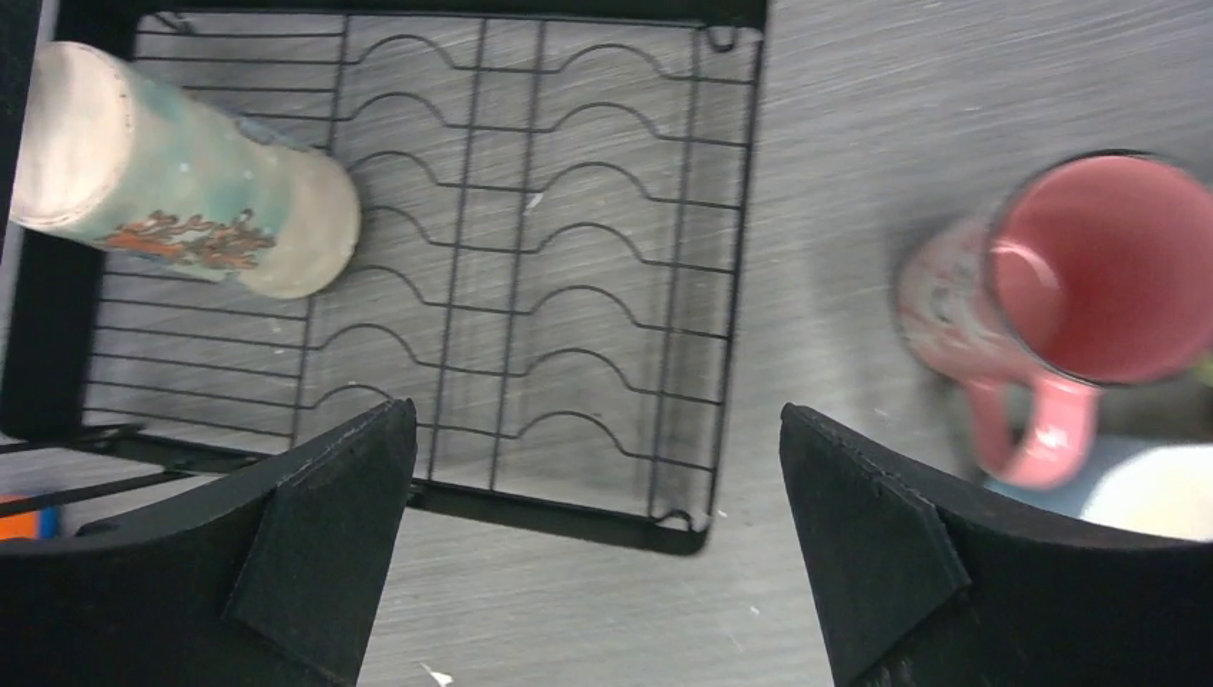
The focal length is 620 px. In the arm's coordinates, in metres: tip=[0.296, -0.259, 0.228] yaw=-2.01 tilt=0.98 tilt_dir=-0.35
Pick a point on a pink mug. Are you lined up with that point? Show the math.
Pink mug: at (1054, 294)
Where the gripper would land if it went straight down: (649, 415)
Gap right in the image ≈ 0.213 m
Gap up in the image ≈ 0.062 m
Image right, in the arm's axes = (cos(yaw), sin(yaw)) = (cos(-2.01), sin(-2.01)) = (-0.425, -0.905)
Image up, in the arm's axes = (-sin(yaw), cos(yaw)) = (0.905, -0.425)
Move = gap right × image right + gap up × image up = 0.213 × (-0.425, -0.905) + 0.062 × (0.905, -0.425) = (-0.034, -0.219) m
Goal = tip + move = (0.296, -0.259) + (-0.034, -0.219) = (0.262, -0.478) m
Length of the move = √((-0.034)² + (-0.219)²) = 0.222 m
Lined up (within 0.02 m)? 0.222 ≥ 0.02, so no
